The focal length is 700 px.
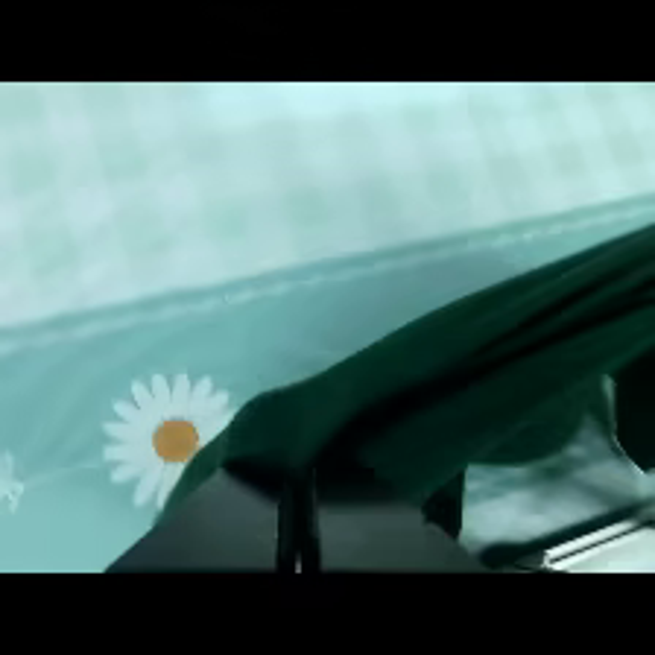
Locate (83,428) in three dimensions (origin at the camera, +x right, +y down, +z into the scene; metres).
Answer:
(-0.180, 0.073, 0.569)

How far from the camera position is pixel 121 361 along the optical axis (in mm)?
591

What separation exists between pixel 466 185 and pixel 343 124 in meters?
0.139

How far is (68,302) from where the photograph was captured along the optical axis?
59.3cm

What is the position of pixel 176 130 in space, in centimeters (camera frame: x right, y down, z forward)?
(-12.1, -19.8, 66.3)

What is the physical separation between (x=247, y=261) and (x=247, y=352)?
0.086 meters

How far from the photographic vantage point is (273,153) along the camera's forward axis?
2.225 ft

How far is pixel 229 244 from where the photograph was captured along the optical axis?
64.3 centimetres

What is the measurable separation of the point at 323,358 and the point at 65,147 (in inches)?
11.83

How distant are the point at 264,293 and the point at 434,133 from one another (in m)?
0.255

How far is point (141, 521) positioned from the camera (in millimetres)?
564

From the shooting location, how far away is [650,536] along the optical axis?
0.660 m

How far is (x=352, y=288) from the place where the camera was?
0.657 meters

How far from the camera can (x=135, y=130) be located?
654mm

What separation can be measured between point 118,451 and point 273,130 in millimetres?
339

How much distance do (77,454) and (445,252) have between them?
38.8 centimetres

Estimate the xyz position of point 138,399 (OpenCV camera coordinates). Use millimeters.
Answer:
(-139, 50, 586)

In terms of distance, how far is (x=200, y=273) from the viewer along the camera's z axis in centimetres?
62.8
